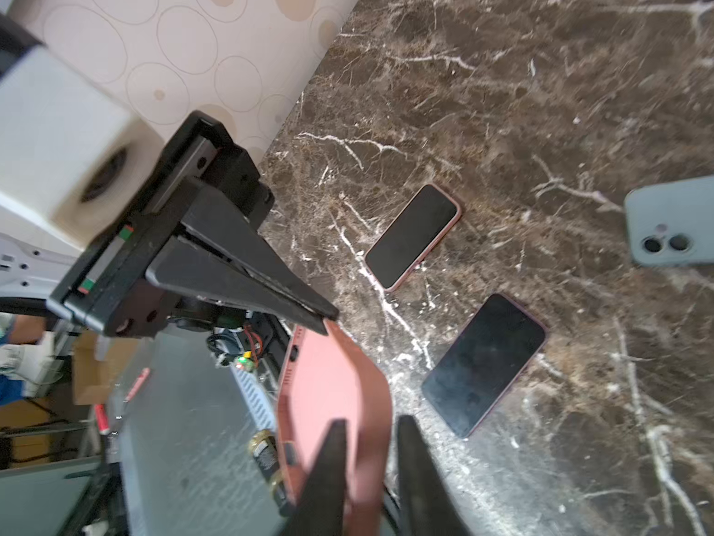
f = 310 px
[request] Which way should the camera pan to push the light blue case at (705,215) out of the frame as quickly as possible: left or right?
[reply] left
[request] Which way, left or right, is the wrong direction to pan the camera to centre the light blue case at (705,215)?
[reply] left
